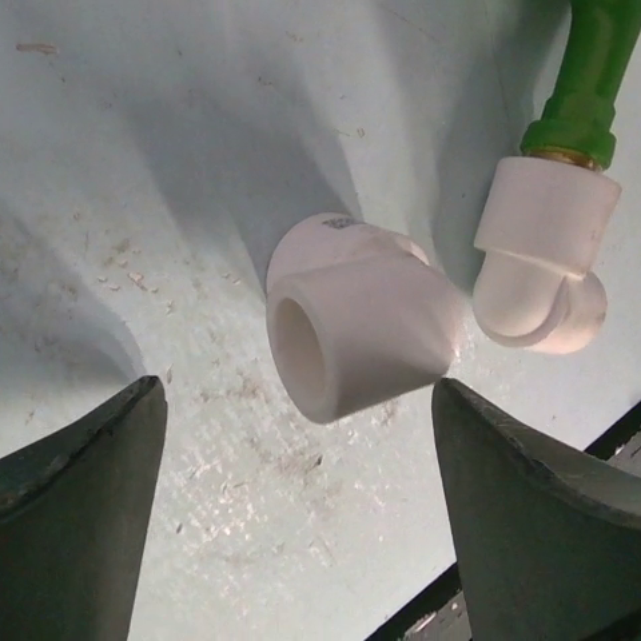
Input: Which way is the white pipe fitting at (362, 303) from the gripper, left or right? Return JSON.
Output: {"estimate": "right"}
